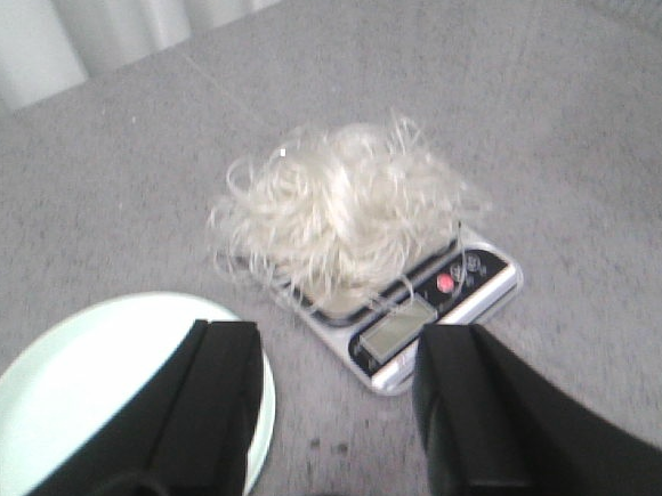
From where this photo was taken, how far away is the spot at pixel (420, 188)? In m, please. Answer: 0.377
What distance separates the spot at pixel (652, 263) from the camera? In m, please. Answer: 0.433
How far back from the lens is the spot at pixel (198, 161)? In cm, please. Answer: 53.0
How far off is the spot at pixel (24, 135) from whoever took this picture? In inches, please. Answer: 22.2
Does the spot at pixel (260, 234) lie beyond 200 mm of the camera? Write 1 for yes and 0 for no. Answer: 1
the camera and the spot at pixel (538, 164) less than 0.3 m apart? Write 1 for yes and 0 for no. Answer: 0
